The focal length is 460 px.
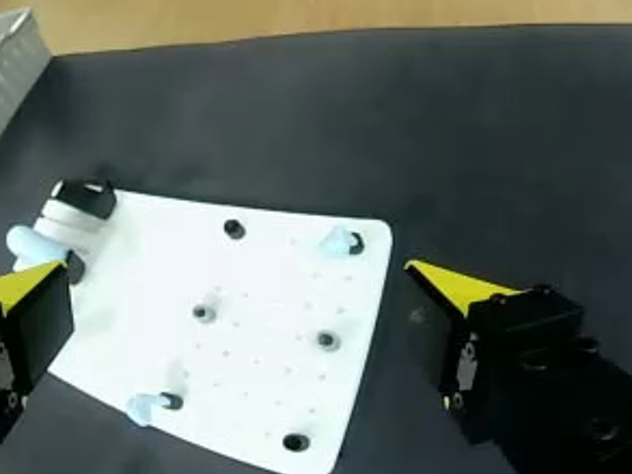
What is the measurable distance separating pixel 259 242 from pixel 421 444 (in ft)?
0.540

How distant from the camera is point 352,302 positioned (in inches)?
10.52

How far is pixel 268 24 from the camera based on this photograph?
1.586 meters

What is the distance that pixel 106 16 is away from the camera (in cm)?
196.3

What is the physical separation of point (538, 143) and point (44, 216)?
0.404 metres

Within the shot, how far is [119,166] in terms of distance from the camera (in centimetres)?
37.3

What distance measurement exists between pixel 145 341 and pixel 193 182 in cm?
13.0

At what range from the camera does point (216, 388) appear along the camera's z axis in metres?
0.262

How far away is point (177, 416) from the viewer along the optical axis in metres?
0.259

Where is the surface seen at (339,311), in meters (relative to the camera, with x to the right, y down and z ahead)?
(0.014, 0.044, 0.267)

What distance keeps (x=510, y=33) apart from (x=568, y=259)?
0.195 meters

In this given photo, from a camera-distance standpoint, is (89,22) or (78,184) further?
(89,22)

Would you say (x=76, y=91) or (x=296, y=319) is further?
(x=76, y=91)

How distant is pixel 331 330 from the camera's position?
26.3cm

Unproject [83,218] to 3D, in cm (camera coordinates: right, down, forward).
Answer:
(-19.2, -0.7, 34.8)

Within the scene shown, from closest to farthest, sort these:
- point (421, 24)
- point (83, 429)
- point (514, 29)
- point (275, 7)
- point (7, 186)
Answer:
1. point (83, 429)
2. point (514, 29)
3. point (7, 186)
4. point (421, 24)
5. point (275, 7)

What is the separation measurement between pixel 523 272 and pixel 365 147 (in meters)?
0.140

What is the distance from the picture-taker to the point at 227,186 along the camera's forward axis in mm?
334

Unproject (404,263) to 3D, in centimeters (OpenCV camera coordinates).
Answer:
(5.3, 1.8, 27.3)

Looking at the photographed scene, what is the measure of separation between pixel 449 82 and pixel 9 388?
0.329 m

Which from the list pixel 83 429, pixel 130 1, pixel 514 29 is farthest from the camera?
pixel 130 1

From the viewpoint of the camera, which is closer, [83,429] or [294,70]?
[83,429]

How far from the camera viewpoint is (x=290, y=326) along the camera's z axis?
0.886 feet
